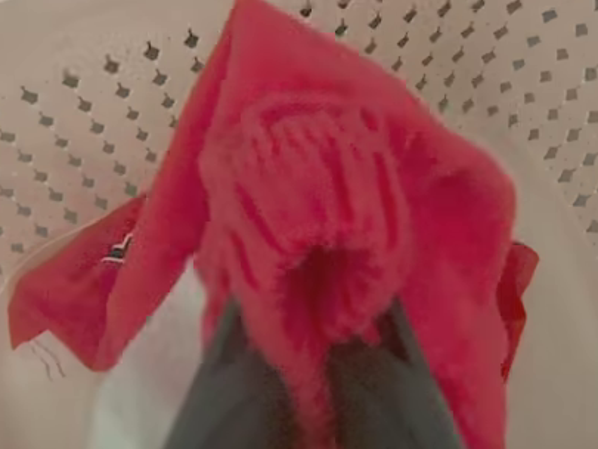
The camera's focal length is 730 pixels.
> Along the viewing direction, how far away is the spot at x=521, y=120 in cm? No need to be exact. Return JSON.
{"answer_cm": 25}
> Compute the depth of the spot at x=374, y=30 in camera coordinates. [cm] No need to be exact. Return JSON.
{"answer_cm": 21}
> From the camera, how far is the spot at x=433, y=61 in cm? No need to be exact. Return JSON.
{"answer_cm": 23}
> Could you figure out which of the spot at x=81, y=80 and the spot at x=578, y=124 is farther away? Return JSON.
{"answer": "spot at x=578, y=124"}
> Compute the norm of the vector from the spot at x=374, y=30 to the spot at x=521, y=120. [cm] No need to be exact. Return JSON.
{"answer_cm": 7}
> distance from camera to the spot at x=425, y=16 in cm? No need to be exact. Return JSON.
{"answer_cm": 21}
